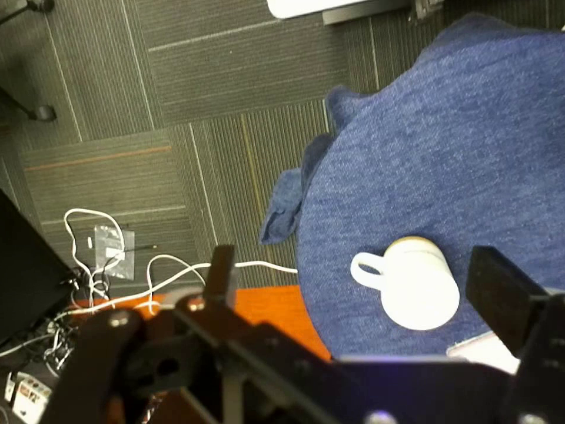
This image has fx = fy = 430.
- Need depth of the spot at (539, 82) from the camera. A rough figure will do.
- roughly 0.5 m
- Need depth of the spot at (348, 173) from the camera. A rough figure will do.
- roughly 0.6 m
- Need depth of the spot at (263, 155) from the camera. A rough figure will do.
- roughly 1.4 m
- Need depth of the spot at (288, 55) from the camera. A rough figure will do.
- roughly 1.3 m
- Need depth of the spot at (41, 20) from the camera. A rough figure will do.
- roughly 1.4 m
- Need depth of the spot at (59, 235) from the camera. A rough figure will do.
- roughly 1.7 m
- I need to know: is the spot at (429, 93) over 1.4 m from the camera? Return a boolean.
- false
